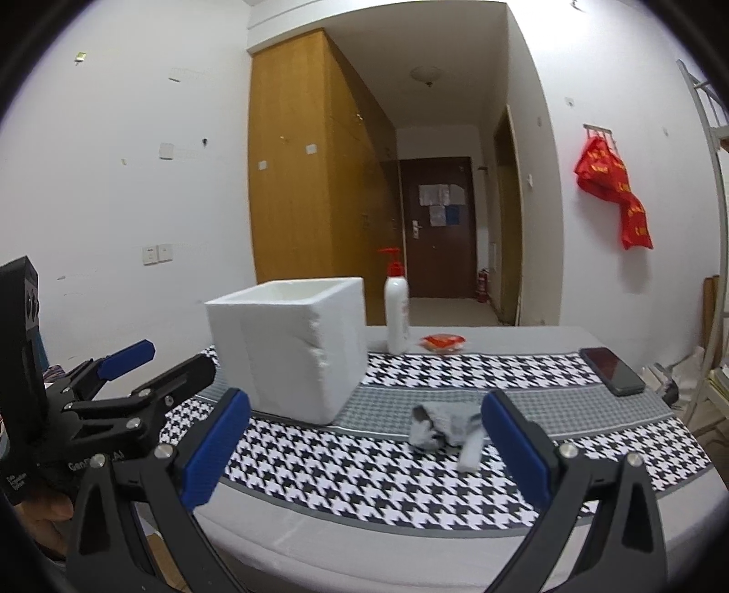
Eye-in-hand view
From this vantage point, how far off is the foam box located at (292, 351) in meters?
0.310 meters
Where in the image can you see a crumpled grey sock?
(443, 426)
